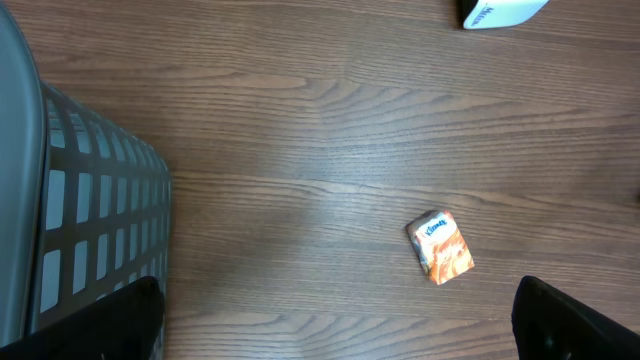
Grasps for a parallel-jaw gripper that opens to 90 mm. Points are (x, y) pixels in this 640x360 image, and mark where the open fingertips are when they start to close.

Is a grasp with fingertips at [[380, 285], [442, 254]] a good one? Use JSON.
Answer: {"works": false, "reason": "finger_hits_object"}

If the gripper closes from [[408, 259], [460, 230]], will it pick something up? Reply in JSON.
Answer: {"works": true}

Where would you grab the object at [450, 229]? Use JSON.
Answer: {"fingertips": [[407, 271], [468, 234]]}

